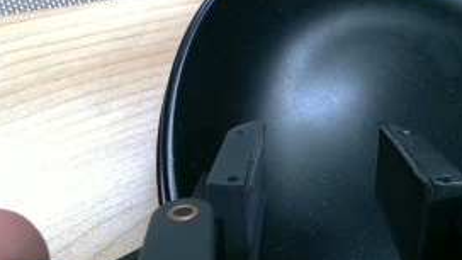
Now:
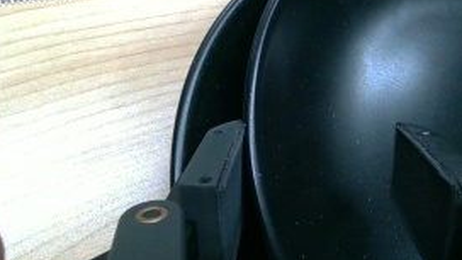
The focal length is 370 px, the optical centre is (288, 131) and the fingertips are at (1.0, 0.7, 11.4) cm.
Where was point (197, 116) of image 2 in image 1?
[180, 121]
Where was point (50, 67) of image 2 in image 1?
[36, 78]
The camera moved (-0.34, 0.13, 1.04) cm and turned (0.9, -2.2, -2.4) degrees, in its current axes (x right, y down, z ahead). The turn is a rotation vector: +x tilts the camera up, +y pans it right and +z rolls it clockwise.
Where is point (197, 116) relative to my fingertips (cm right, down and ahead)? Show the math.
Match in image 1: (180, 121)
Lens distortion: small
With the camera's turn undone = (180, 121) rotated by (-0.9, 2.2, 2.4) degrees = (196, 123)
Parallax in y = 123 - 116 = 7 px, too small to triangulate
Estimated depth ≈ 9.7 cm
Right of the camera = (x - centre x) · depth / focal length = (197 - 288) · 9.7 / 370 = -2.4 cm
Down from the camera = (y - centre y) · depth / focal length = (116 - 131) · 9.7 / 370 = -0.4 cm
Offset = (right, down, depth) - fingertips = (-2.4, -0.4, 9.7) - (1.0, 0.7, 11.4) = (-3.4, -1.1, -1.7) cm
Between the fingers? maybe
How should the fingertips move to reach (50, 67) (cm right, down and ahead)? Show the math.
Match in image 1: (36, 78)
Lens distortion: small
With the camera's turn undone = (36, 78) rotated by (-0.9, 2.2, 2.4) degrees = (59, 75)
Parallax in x = 59 - 50 = 9 px, too small to triangulate
Estimated depth ≈ 13.5 cm
Right of the camera = (x - centre x) · depth / focal length = (50 - 288) · 13.5 / 370 = -8.7 cm
Down from the camera = (y - centre y) · depth / focal length = (67 - 131) · 13.5 / 370 = -2.3 cm
Offset = (right, down, depth) - fingertips = (-8.7, -2.3, 13.5) - (1.0, 0.7, 11.4) = (-9.7, -3.0, 2.1) cm
Between the fingers? no
